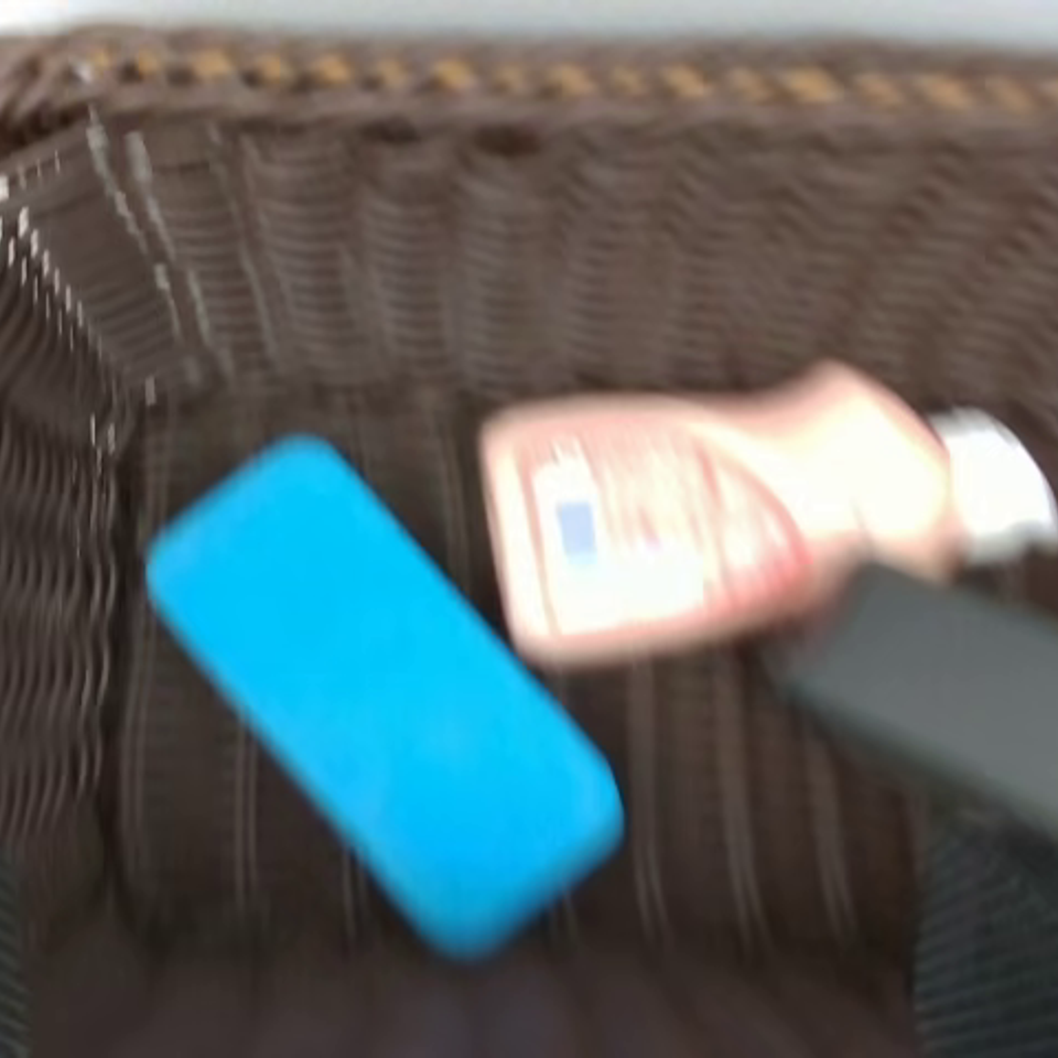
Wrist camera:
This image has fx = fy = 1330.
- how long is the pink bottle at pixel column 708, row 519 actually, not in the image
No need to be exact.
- 4 inches.
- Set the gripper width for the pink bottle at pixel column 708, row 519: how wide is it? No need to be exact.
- 2 inches.
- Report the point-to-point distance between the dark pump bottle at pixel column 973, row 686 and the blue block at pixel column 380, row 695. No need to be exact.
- 4 inches.
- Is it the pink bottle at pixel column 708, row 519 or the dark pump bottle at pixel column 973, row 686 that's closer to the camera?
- The dark pump bottle.
